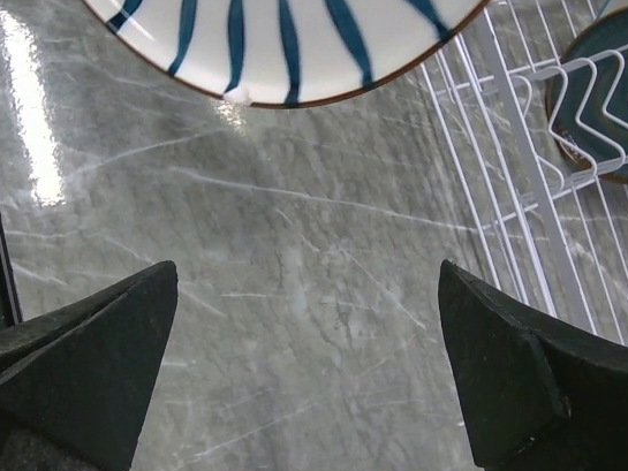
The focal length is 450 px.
**Where along the depth axis is the spot at <161, 63>, counting from the camera?**
approximately 7.3 in

**Does the gap between the lens and the spot at <504, 412> exceed 7.3 in? (Y/N)**
N

**Could you work out the distance between the spot at <499, 316> and the spot at <161, 63>?**
approximately 6.4 in

**the depth at the spot at <499, 316>?**
approximately 3.8 in

**the depth at the spot at <511, 149>?**
approximately 15.3 in

**From the camera, how far is the spot at <608, 141>?**
approximately 13.8 in

